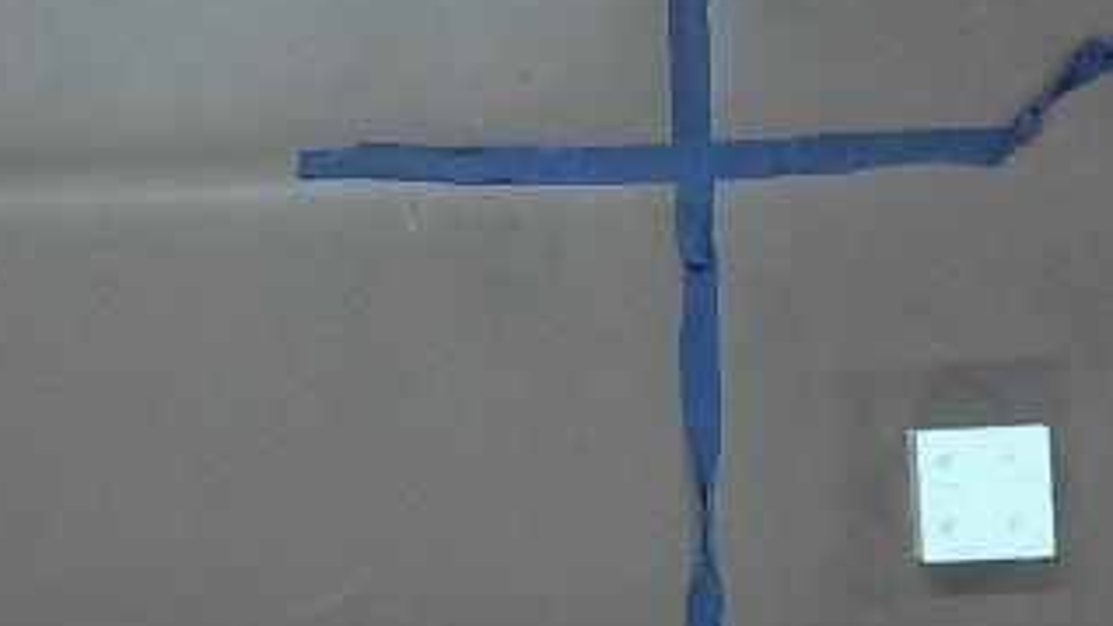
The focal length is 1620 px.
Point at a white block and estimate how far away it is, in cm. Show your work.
Position in the image: (981, 477)
Edges: (911, 497), (1051, 490)
Size in the image = √((1051 - 911)² + (497 - 490)²) = 140 px
Real size ≈ 3.4 cm
Depth = focal length × real size / size in the image = 1620 × 3.4 / 140 = 39.3 cm
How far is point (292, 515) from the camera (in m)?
0.423
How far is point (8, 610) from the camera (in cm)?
42.8
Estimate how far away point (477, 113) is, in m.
0.418
